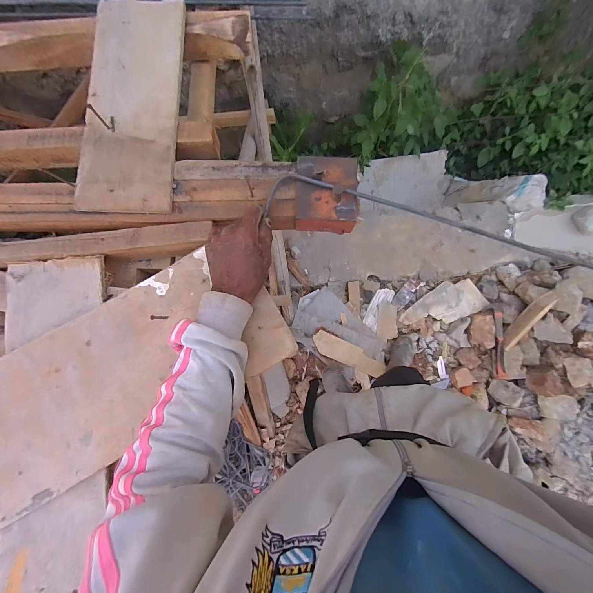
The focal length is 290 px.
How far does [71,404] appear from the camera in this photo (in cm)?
40.1

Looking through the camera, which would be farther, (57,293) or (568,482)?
(568,482)

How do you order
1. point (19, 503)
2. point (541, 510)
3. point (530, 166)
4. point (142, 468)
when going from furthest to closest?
1. point (530, 166)
2. point (19, 503)
3. point (142, 468)
4. point (541, 510)

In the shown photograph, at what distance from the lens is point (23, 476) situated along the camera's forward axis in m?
0.39

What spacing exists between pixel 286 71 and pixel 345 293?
3.561 feet

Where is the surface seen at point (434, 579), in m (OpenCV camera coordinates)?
(0.078, 0.159, 0.163)

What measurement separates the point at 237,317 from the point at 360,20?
142.3cm

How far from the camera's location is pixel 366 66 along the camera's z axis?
1.34 meters

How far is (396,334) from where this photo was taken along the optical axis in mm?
1399

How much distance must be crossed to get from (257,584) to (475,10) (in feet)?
5.82

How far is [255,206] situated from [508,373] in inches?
58.49

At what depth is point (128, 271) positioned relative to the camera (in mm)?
485

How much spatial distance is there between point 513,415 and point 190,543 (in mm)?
1587

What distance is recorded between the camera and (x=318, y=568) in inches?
7.32

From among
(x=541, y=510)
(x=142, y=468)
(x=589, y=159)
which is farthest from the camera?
(x=589, y=159)

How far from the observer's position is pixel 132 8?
48.7 centimetres

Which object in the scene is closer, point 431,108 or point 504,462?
point 504,462

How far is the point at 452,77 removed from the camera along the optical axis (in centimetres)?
134.5

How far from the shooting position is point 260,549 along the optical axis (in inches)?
8.65

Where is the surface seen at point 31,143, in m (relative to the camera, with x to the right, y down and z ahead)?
(-0.433, -0.250, 0.475)

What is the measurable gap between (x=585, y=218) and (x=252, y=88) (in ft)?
4.96

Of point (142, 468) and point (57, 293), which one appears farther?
point (57, 293)

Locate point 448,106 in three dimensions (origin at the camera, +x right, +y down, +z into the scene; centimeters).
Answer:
(77.3, -96.9, 148.0)
